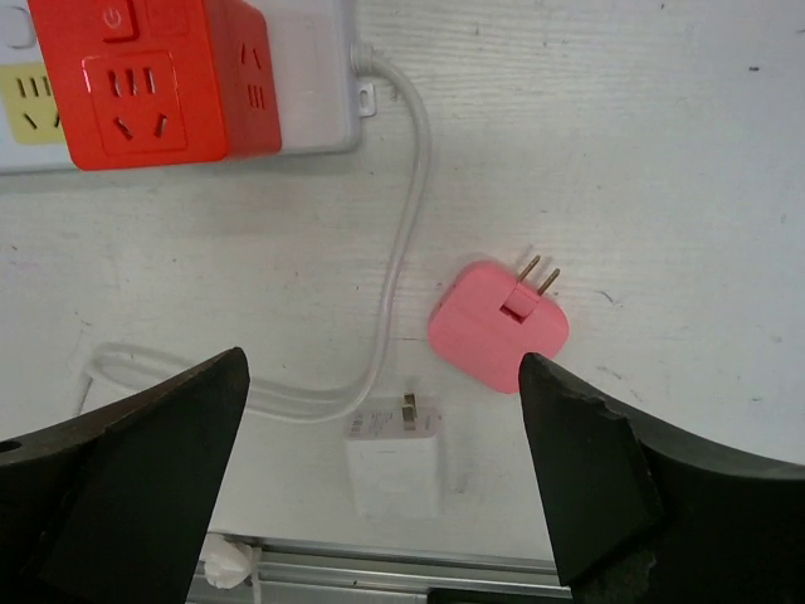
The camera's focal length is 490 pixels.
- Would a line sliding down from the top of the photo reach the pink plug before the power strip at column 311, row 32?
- no
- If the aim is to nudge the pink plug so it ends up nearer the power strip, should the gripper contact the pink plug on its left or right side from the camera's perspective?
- right
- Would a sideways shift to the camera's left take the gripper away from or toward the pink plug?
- away from
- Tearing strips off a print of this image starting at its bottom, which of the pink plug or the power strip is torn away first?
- the pink plug
